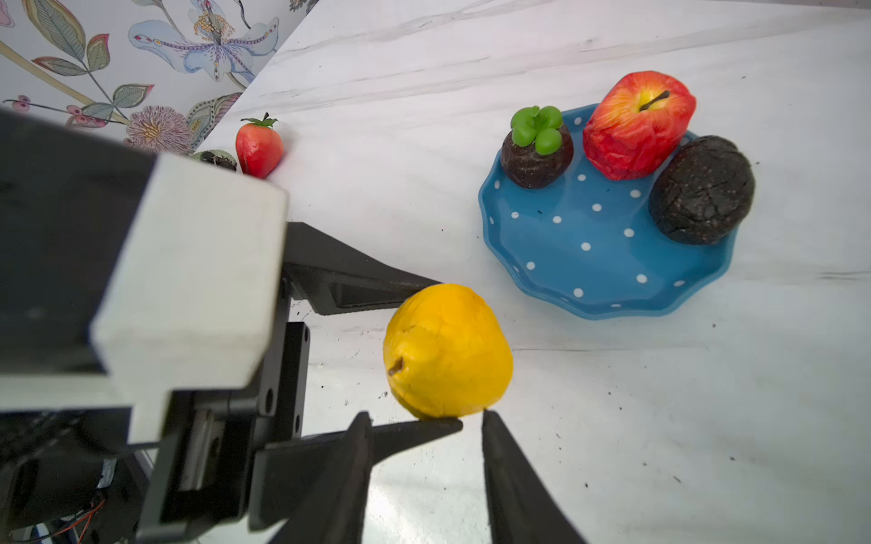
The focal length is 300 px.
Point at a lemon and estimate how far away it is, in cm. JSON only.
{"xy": [449, 363], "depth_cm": 10.7}
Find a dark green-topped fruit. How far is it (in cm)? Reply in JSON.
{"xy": [536, 146], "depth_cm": 25.2}
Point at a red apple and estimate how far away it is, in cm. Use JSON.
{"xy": [639, 121], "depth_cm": 22.5}
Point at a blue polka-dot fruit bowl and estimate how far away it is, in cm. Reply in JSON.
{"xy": [579, 244], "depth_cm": 26.7}
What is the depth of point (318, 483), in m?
0.066
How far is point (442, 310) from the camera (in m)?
0.112
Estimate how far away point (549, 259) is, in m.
0.269
